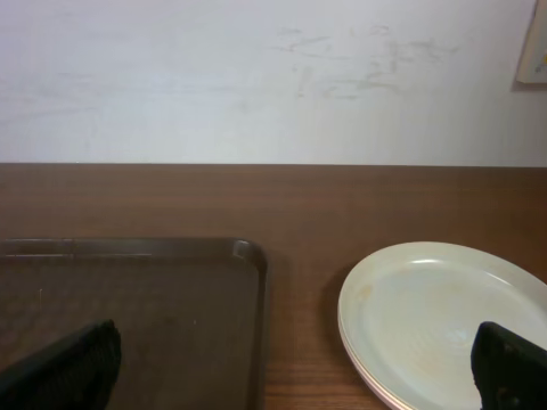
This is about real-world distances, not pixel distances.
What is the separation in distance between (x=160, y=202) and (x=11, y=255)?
0.582 feet

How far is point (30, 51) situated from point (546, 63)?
773mm

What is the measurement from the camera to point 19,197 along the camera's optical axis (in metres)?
0.543

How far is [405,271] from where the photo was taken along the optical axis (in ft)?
1.180

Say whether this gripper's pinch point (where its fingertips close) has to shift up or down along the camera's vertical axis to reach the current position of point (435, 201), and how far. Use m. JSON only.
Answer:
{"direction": "up", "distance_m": 0.040}

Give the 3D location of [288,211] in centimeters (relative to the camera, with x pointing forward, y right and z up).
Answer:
(49.4, 2.1, -0.8)

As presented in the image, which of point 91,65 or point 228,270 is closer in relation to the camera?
point 228,270

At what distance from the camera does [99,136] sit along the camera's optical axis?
24.63 inches

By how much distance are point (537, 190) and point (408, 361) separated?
1.351 ft

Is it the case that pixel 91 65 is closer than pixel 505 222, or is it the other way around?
pixel 505 222

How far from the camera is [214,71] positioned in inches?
22.23

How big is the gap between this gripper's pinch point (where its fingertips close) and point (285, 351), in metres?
0.217

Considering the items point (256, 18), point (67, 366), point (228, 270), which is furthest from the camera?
point (256, 18)

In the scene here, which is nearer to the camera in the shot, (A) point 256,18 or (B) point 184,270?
(B) point 184,270

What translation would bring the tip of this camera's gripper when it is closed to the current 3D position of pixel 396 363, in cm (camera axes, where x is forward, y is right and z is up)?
(18.5, 9.0, -8.8)

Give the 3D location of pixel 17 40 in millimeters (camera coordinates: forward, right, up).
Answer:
(559, -374, 242)

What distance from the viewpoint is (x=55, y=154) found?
0.646 meters

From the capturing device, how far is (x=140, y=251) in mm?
415

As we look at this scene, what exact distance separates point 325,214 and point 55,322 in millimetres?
313

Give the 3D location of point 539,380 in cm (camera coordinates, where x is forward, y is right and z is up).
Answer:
(6.7, 5.1, -3.4)

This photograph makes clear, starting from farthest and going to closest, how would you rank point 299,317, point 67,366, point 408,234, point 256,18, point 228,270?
point 256,18 → point 408,234 → point 228,270 → point 299,317 → point 67,366

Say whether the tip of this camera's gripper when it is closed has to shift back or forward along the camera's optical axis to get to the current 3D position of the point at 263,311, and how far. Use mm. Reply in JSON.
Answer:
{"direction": "forward", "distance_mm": 225}

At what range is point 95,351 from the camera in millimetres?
87

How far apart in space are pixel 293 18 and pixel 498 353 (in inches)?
21.06

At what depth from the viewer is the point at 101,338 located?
90 millimetres

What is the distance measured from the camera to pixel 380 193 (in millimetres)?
532
